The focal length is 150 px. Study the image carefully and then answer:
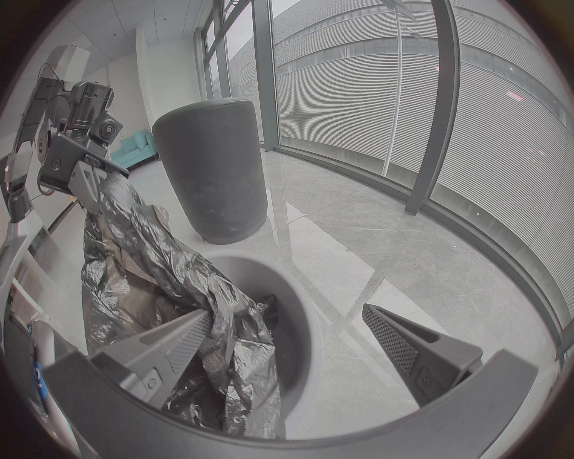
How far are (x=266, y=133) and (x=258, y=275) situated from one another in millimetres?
1539

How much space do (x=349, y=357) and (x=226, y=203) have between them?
1.541ft

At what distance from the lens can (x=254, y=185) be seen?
46.3 centimetres

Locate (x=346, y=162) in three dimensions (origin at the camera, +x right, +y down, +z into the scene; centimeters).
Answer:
(38.0, -42.6, 88.6)

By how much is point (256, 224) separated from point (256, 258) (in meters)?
0.353

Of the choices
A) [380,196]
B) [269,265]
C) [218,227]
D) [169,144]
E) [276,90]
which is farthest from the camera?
[276,90]

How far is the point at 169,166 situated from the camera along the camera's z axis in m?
0.339

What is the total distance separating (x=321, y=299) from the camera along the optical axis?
0.331 m

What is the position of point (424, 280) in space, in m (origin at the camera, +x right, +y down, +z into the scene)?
(0.378, 0.137, 0.321)

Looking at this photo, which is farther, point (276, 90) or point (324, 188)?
point (276, 90)

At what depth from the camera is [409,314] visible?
266mm

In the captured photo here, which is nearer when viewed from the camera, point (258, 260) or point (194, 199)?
point (258, 260)

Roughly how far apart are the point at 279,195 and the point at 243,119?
1.328 feet

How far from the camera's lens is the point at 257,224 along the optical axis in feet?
1.732

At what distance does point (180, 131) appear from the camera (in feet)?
0.903

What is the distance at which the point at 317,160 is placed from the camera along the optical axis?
40.51 inches

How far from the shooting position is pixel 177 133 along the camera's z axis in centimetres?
27.6

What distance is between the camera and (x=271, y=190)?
76.1 cm

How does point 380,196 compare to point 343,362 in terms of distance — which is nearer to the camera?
point 343,362

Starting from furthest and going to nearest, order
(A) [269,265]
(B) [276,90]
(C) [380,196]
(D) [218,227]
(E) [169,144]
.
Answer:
1. (B) [276,90]
2. (C) [380,196]
3. (D) [218,227]
4. (E) [169,144]
5. (A) [269,265]

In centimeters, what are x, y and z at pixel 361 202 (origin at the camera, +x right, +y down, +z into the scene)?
(33.7, -12.4, 64.0)

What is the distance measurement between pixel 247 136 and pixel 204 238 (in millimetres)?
366

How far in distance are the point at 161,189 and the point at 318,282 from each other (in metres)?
1.261
